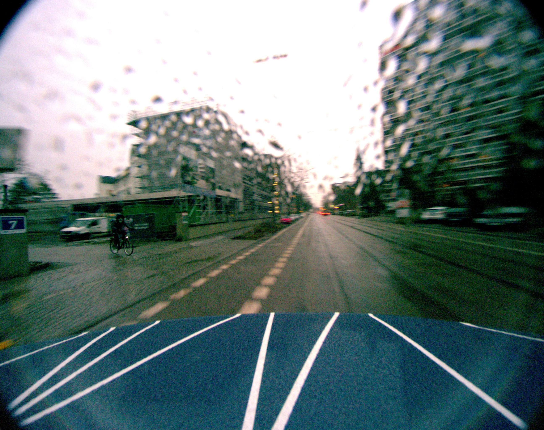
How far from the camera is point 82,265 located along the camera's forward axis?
289 inches

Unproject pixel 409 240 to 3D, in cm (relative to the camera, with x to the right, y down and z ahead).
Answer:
(662, 115, 927)

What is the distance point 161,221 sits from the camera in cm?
1613

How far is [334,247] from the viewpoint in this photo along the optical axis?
27.7 ft

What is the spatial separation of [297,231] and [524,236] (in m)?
12.6

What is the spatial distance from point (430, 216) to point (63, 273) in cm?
2396

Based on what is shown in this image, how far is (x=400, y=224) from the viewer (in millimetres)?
19878

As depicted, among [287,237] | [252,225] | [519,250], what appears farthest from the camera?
[252,225]

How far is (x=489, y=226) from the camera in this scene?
420 inches

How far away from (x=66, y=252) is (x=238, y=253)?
10.3 meters

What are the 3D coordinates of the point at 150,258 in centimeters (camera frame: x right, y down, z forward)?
(-537, 180, 838)

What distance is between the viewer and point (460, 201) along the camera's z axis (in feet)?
70.7

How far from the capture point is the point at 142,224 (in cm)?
1335

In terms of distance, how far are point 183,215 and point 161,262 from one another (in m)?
5.55

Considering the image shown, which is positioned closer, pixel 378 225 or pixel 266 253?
pixel 266 253

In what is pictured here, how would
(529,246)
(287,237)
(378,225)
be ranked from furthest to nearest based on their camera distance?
(378,225)
(287,237)
(529,246)

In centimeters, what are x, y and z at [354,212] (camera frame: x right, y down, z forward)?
(2160, -124, 5080)

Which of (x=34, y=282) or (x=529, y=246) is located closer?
(x=34, y=282)

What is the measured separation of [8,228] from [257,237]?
10824 mm

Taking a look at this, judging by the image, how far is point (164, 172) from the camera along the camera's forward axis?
113 feet

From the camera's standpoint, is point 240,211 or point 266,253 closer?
point 266,253

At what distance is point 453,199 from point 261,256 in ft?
85.9

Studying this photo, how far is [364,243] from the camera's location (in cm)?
916
